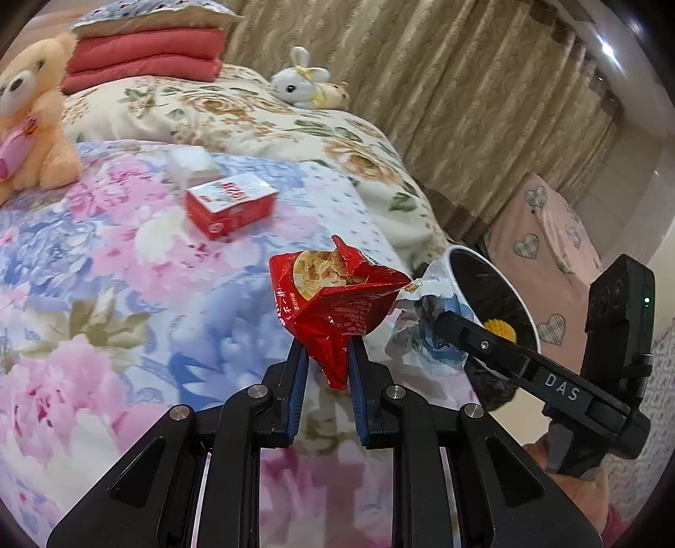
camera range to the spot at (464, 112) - 120.2 cm
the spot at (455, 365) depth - 16.6 cm
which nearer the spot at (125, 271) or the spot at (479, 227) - The spot at (125, 271)
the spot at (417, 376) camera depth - 19.9 cm
